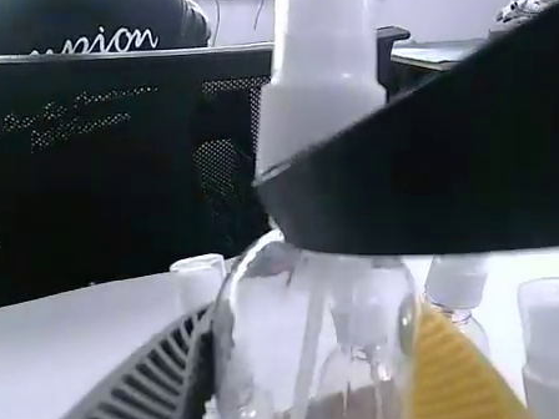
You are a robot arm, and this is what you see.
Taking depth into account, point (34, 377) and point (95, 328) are 5.7 cm apart.
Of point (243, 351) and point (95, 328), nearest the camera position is point (243, 351).
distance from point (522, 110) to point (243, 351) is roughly 6.7 cm
